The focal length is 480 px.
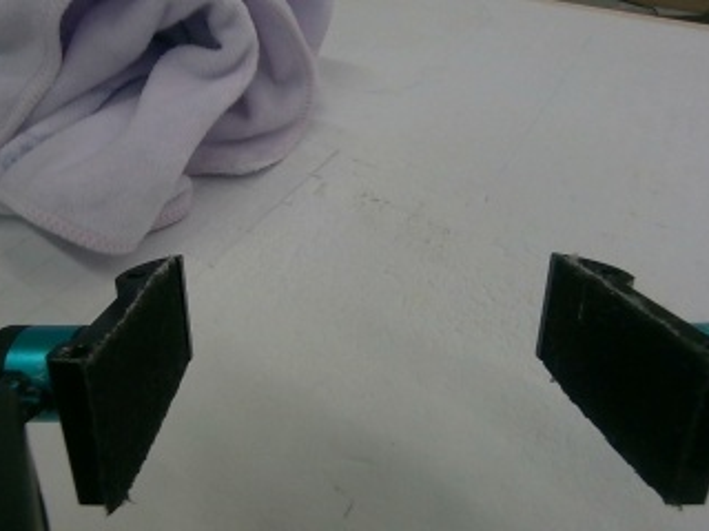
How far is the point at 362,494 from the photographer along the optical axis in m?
0.13

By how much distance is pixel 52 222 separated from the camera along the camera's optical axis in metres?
0.17

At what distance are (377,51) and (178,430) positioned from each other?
0.904ft

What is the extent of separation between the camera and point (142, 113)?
180 mm

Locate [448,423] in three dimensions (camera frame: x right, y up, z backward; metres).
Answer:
(0.028, -0.048, -0.147)

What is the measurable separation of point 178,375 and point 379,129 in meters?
0.20

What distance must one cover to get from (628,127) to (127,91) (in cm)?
25.0

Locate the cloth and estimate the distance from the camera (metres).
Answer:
[67,144], 0.182 metres

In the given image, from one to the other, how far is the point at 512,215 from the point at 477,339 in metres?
0.07

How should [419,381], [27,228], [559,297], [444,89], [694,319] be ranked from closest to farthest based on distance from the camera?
[559,297] < [419,381] < [694,319] < [27,228] < [444,89]

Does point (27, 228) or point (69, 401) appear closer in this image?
point (69, 401)

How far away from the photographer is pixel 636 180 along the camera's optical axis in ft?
0.76

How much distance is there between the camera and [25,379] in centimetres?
6.9

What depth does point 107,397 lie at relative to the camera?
0.214 feet

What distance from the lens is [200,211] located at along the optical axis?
0.21m

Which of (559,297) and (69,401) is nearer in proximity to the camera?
(69,401)

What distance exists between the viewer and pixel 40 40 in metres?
0.18

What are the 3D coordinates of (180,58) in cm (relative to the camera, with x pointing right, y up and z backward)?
(-7.1, 8.4, -19.0)
